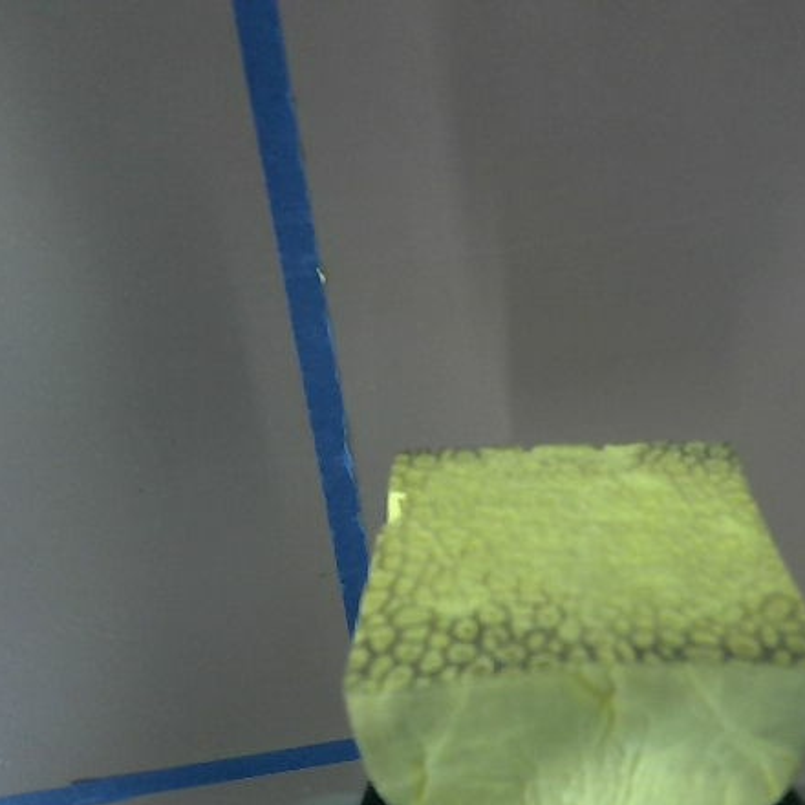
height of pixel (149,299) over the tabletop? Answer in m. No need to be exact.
0.00

